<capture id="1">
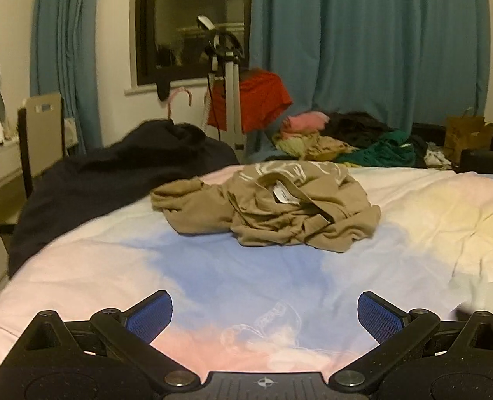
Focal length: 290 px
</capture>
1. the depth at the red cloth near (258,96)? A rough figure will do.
Roughly 124 cm.
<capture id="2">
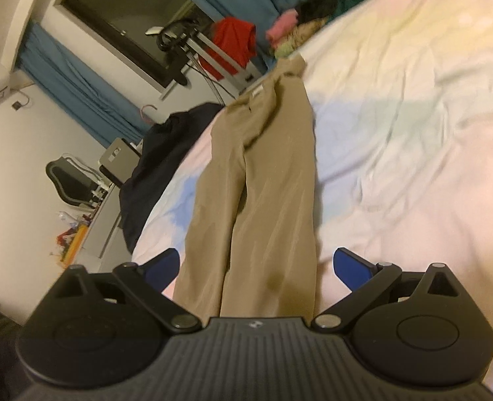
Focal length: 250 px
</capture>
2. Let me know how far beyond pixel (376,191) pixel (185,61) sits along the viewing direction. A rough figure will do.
Roughly 135 cm.
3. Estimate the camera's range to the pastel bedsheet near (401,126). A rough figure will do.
Roughly 22 cm.
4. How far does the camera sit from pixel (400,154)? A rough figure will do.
Roughly 21 cm.
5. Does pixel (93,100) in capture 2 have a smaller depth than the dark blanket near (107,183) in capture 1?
No.
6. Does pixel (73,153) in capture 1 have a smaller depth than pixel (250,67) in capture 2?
No.
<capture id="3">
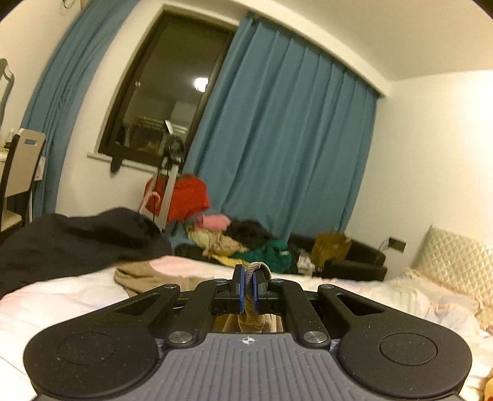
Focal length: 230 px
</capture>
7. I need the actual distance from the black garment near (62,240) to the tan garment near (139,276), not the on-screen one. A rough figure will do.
Roughly 20 cm.
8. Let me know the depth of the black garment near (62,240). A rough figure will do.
Roughly 37 cm.
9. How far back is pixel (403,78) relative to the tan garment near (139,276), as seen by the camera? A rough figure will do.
Roughly 116 cm.
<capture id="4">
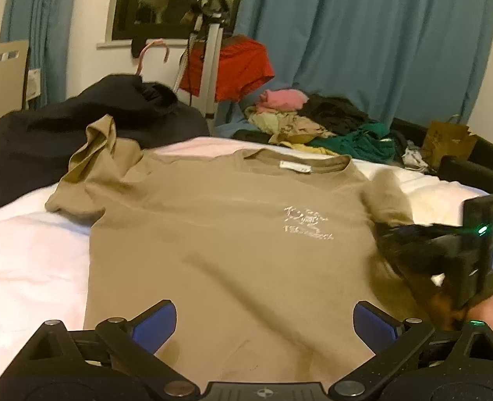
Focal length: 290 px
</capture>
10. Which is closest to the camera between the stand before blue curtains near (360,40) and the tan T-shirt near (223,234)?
The tan T-shirt.
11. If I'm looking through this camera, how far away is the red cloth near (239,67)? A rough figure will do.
Roughly 111 cm.
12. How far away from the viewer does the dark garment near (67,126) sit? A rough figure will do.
Roughly 39 cm.
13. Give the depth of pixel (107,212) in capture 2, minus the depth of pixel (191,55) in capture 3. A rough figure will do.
-24 cm.
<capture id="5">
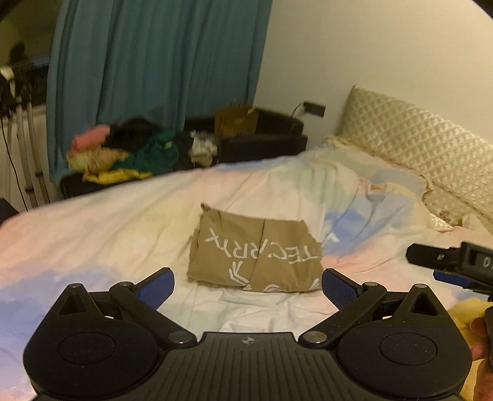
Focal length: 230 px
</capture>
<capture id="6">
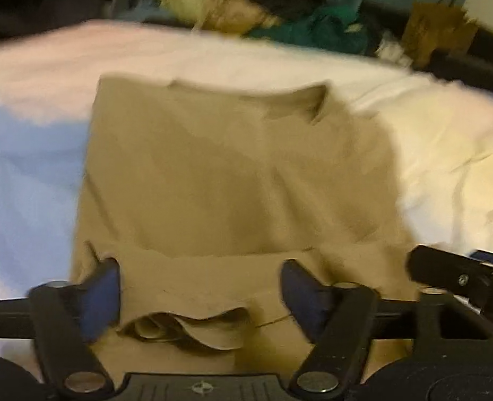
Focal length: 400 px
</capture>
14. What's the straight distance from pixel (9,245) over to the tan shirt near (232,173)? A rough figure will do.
Roughly 15 cm.
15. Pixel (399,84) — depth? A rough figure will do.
Roughly 58 cm.
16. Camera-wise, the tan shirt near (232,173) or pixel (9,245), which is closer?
Pixel (9,245).
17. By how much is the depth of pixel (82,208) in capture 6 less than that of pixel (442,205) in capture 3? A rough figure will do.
101 cm.
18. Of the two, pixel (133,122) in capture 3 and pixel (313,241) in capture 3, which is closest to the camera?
Pixel (133,122) in capture 3.
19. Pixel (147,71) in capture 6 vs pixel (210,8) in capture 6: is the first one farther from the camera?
No.
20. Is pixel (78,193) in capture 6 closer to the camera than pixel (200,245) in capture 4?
Yes.
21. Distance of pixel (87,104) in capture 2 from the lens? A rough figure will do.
Roughly 163 cm.
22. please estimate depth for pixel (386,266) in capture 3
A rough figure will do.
Roughly 161 cm.
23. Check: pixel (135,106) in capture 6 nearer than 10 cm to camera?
No.
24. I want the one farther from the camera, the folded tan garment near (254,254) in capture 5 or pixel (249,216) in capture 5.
Pixel (249,216) in capture 5.
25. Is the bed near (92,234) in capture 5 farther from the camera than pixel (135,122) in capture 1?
No.
